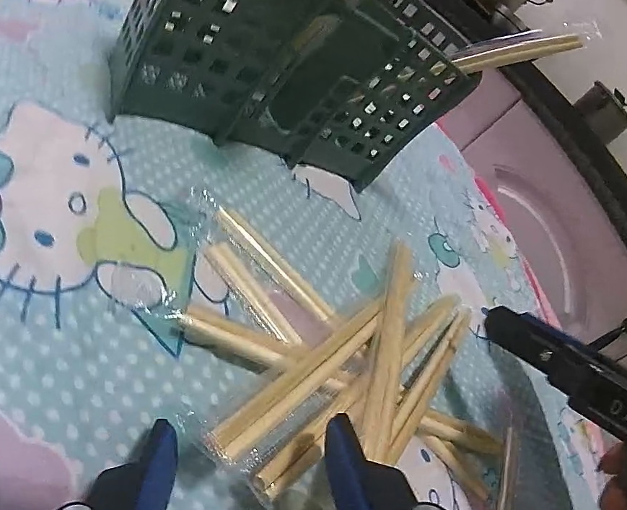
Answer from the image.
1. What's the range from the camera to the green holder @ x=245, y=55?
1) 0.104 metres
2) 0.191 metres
2) 0.191 metres
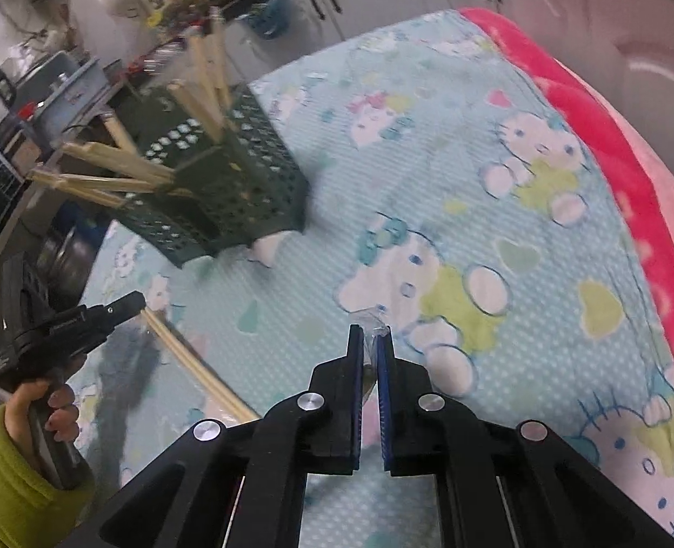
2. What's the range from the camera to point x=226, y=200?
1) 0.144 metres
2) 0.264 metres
2) 0.264 metres
